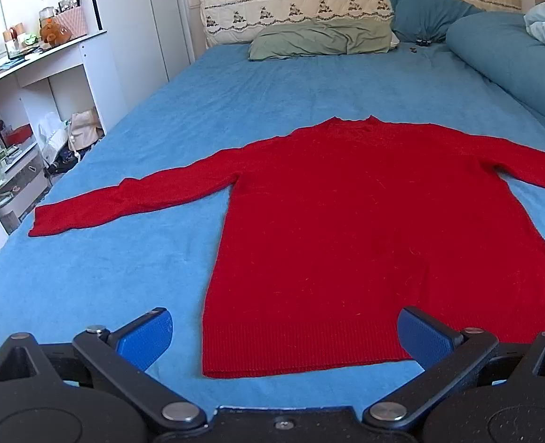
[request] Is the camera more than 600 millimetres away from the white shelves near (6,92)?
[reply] yes
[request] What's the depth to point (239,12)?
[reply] Maybe 161.5 centimetres.
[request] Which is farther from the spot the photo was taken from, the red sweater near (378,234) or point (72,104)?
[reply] Point (72,104), I'd say.
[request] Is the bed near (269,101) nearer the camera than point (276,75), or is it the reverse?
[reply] Going with the bed near (269,101).
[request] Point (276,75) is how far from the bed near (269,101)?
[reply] I get 28.8 centimetres.
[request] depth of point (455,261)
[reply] It's roughly 37.2 centimetres from the lens.
